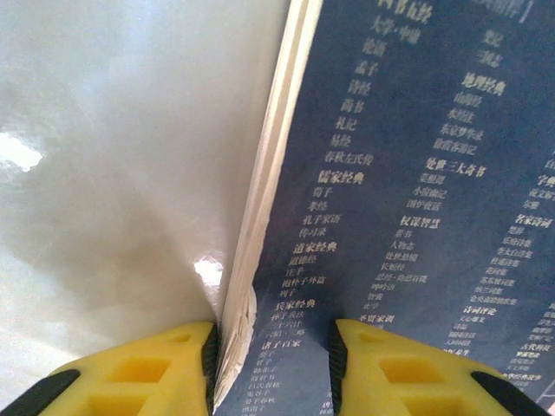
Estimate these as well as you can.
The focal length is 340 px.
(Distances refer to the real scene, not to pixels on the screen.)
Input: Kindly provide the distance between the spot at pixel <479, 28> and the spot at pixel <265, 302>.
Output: About 71 mm
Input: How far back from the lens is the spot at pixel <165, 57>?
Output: About 55 mm
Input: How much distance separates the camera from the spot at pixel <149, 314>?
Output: About 78 mm
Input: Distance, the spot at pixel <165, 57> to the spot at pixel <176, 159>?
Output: About 17 mm
